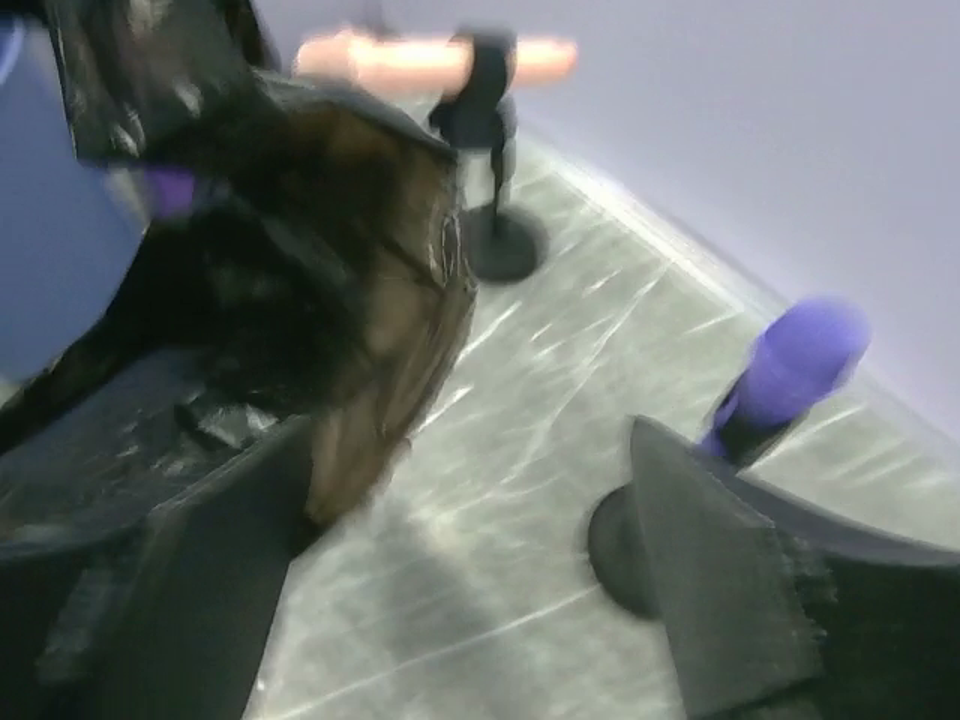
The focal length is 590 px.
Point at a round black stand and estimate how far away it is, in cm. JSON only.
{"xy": [615, 551], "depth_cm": 49.8}
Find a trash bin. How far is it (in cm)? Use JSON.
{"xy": [68, 236], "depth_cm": 47.1}
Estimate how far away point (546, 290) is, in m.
0.647
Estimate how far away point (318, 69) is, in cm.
39.1
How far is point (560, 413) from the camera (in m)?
0.575
